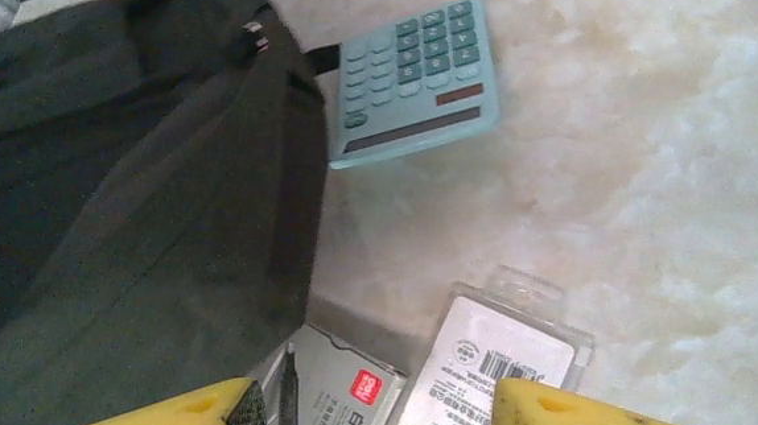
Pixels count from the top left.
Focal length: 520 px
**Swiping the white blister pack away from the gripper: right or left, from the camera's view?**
Right

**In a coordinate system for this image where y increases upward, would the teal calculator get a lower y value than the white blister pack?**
No

